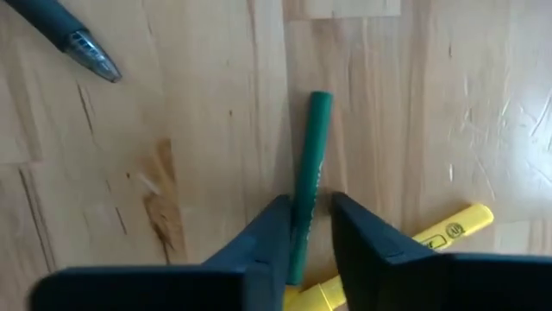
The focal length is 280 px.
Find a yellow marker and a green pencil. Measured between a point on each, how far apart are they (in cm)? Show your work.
Yellow marker: at (448, 232), depth ~ 10.8 cm
Green pencil: at (315, 137), depth ~ 9.7 cm
Difference across the image ~ 6.4 cm
Depth difference = 10.8 - 9.7 = 1.1 cm
Distance = sqrt(difference across the image**2 + depth difference**2) = sqrt(6.4**2 + 1.1**2) = 6.5 cm
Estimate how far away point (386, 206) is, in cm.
10.6
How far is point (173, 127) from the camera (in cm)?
9.5
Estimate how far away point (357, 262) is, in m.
0.072
